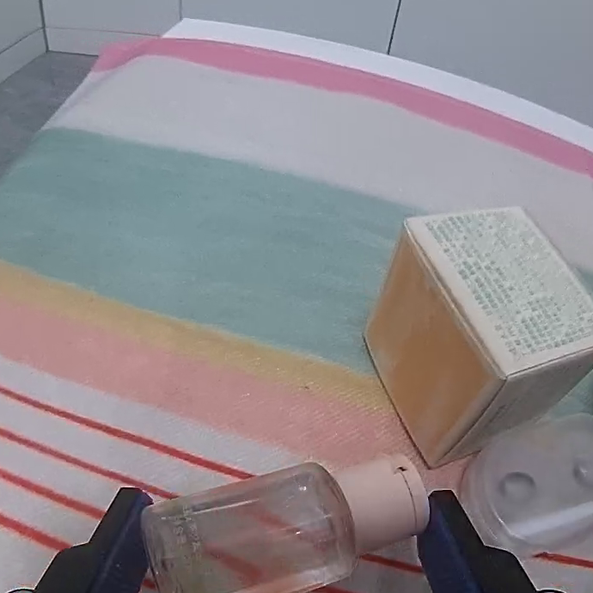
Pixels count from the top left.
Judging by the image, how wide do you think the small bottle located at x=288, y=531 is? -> 2.6cm
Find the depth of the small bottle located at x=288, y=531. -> 10.1cm
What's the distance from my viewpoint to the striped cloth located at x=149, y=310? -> 16.7cm
